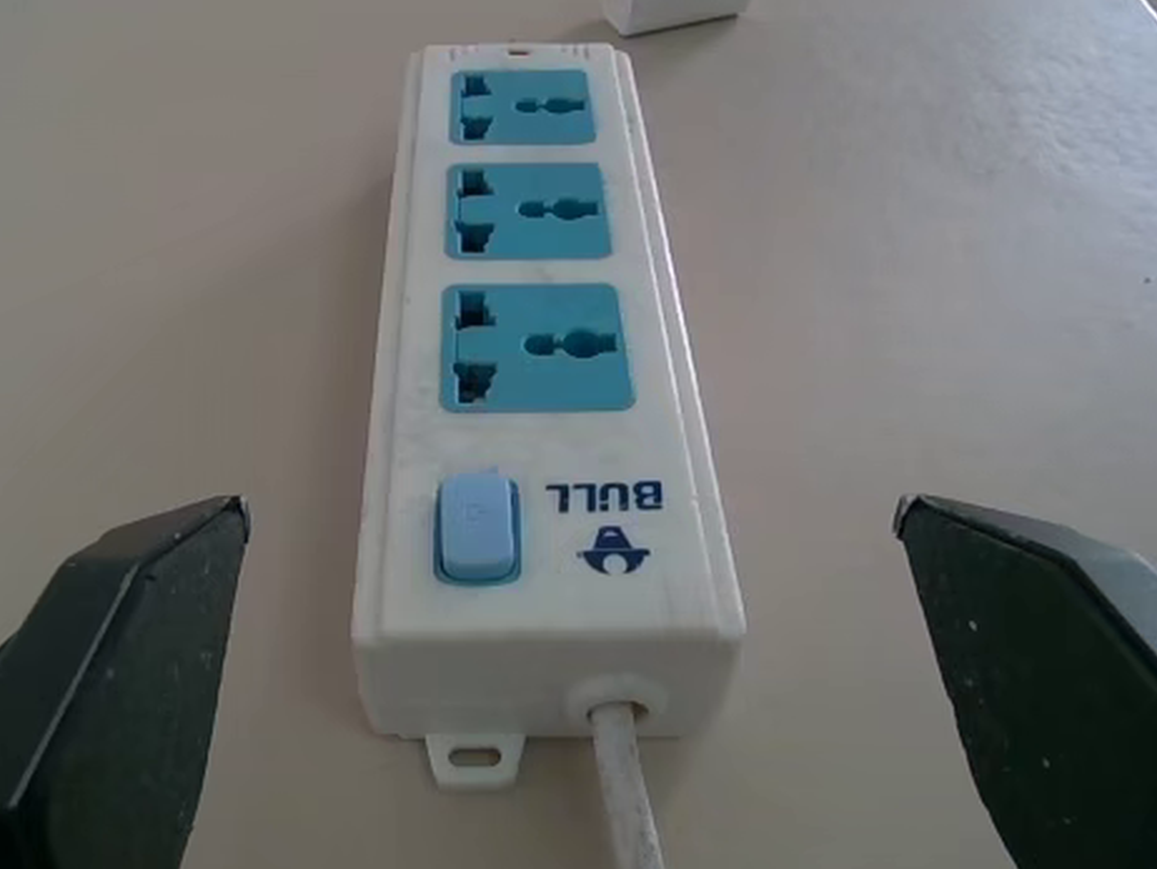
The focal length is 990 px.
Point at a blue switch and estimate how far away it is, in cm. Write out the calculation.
Position in the image: (474, 517)
Edges: (437, 527), (519, 527)
Size in the image = 519 - 437 = 82 px
Physical size ≈ 1.2 cm
Depth = focal length * physical size / size in the image = 990 * 1.2 / 82 = 14.5 cm
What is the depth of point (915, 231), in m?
0.25
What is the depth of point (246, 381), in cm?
21.4
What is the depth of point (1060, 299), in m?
0.23
